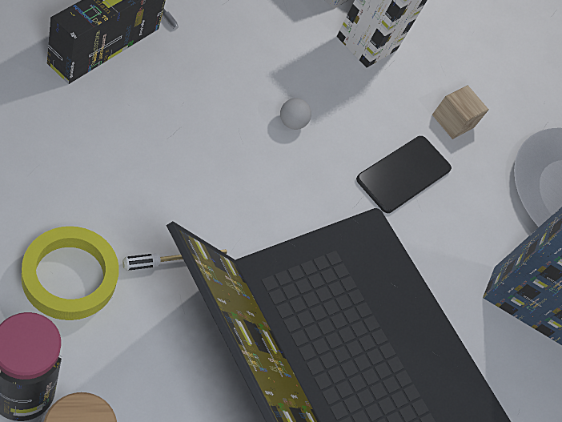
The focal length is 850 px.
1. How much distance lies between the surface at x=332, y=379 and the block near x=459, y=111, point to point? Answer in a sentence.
The straight-line distance between the surface at x=332, y=379 and the block near x=459, y=111 is 447 mm.
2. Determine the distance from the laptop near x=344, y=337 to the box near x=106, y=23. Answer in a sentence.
The vector from the laptop near x=344, y=337 to the box near x=106, y=23 has a length of 488 mm.
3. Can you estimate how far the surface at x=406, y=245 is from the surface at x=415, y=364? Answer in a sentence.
The surface at x=415, y=364 and the surface at x=406, y=245 are 171 mm apart.
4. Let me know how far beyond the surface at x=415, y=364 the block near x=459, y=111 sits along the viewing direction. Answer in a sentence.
With the surface at x=415, y=364 set to zero depth, the block near x=459, y=111 sits at 180 mm.
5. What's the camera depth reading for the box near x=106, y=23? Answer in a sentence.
In camera coordinates, the box near x=106, y=23 has a depth of 1064 mm.
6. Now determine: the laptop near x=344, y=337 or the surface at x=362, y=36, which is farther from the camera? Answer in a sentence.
Given the laptop near x=344, y=337 and the surface at x=362, y=36, the farther one from the lens is the surface at x=362, y=36.
